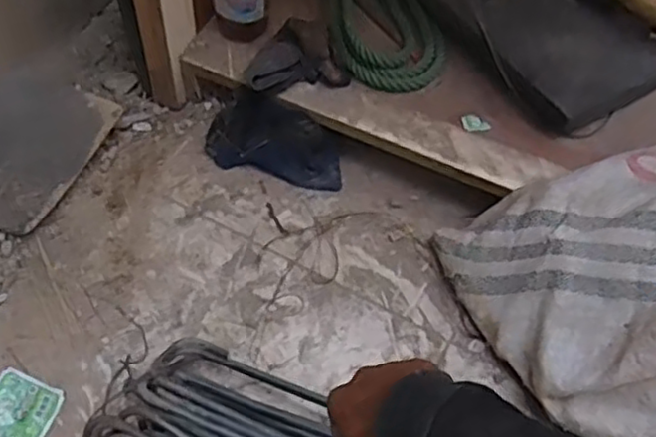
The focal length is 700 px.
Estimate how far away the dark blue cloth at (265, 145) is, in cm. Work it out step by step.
Edges: (206, 134), (340, 165)
Actual size: about 16.4 cm
Size in pixels = sqrt((340 - 206)^2 + (165 - 134)^2) = 138 px
Distance = focal length * actual size / size in pixels = 700 * 16.4 / 138 = 83.2 cm
